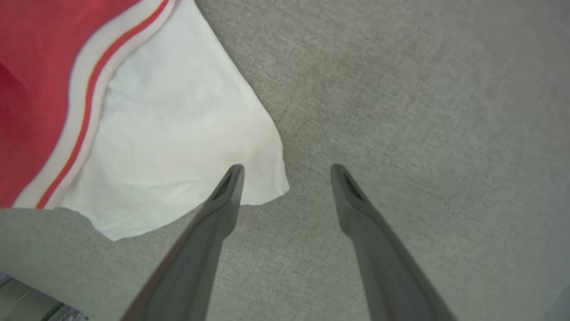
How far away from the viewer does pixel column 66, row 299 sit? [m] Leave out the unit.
0.169

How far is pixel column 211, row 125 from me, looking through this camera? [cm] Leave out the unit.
13.0

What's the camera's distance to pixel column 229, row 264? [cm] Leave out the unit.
15.3

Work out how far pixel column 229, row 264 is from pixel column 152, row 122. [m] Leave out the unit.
0.108

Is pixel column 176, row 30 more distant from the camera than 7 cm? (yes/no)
Yes

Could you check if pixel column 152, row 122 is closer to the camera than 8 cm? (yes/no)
No

